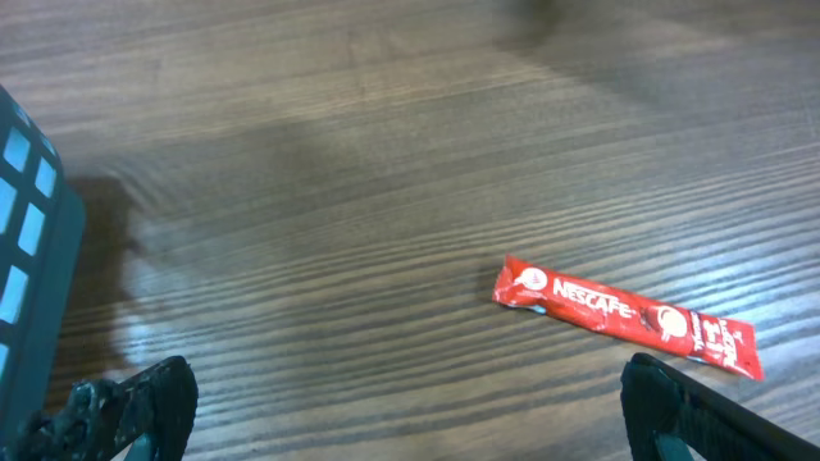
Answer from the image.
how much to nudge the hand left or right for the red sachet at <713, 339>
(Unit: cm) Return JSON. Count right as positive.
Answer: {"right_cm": 17.6}
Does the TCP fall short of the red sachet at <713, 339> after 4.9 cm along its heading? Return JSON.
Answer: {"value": true}
